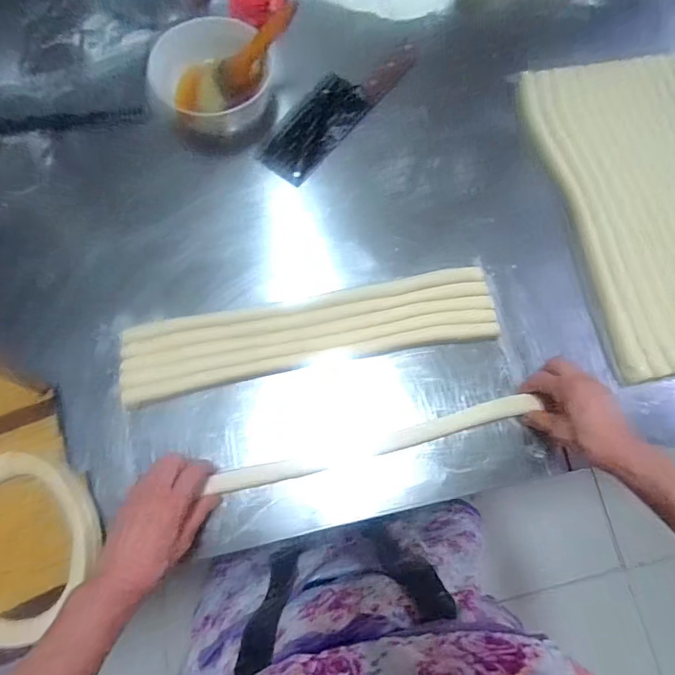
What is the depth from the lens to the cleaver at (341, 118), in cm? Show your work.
Opposite edges: (410, 44), (281, 178)
True span parallel to the image plane ~ 26.0 cm
Apparent span = sqrt((410 - 281)**2 + (178 - 44)**2) = 186 px
Focal length ~ 450 px
Depth = focal length * true span / apparent span = 450 * 26.0 / 186 = 62.9 cm
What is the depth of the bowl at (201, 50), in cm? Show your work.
Opposite edges: (146, 76), (271, 76)
True span parallel to the image plane ~ 16.4 cm
Apparent span = 271 - 146 = 125 px
Depth = focal length * true span / apparent span = 450 * 16.4 / 125 = 59.0 cm
